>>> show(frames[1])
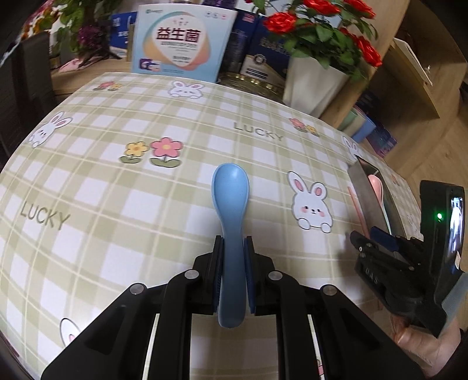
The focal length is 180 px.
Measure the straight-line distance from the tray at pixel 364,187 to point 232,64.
approximately 55.4 centimeters
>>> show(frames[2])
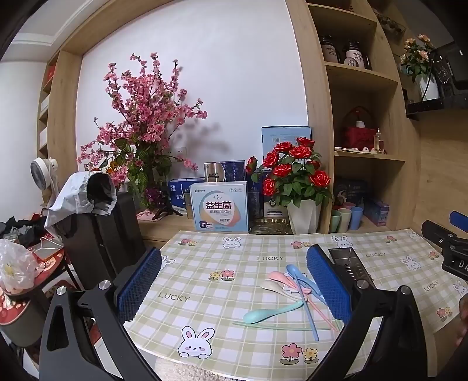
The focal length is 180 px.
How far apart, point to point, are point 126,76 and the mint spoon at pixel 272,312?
approximately 132.3 centimeters
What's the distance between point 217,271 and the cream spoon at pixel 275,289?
approximately 19.3 centimeters
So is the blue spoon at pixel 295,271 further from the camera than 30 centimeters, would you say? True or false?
true
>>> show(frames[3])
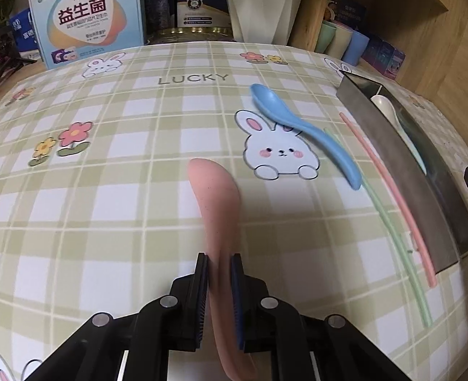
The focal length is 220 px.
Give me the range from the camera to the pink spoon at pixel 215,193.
approximately 15.0 centimeters
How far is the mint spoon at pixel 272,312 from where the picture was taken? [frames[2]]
approximately 35.5 centimeters
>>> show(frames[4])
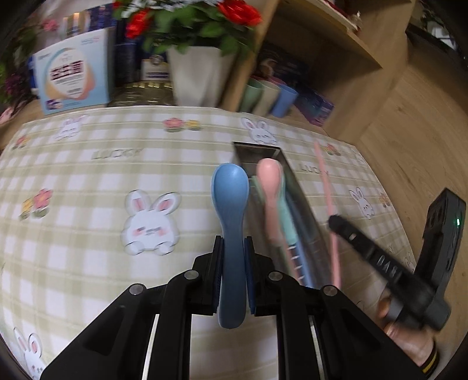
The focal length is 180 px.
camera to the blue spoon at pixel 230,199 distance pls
approximately 15.5 centimeters
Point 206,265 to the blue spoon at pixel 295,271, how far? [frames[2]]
approximately 29.0 centimeters
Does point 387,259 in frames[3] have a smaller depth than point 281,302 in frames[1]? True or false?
false
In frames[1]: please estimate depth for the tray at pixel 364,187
approximately 26.5 centimeters
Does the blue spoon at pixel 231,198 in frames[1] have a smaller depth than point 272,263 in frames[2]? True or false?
true
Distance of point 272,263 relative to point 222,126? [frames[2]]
approximately 81.9 centimeters
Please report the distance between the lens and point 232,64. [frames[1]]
approximately 50.3 centimeters
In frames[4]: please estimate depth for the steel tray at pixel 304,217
approximately 25.2 centimeters
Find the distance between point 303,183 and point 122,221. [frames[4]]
approximately 32.2 centimeters
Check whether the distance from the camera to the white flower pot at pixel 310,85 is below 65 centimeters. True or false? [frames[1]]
true
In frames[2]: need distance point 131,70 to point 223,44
approximately 81.0 centimeters
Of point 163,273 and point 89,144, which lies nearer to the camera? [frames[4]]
point 163,273
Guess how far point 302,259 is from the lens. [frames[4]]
approximately 23.4 centimeters
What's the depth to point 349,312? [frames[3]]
approximately 11.8 centimeters
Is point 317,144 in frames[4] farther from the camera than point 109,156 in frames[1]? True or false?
true
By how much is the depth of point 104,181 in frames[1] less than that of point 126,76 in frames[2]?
62.1 centimeters
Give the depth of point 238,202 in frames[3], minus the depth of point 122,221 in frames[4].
-4.5 centimeters
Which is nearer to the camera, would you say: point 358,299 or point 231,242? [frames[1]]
point 231,242
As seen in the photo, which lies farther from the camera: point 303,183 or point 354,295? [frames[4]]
point 303,183
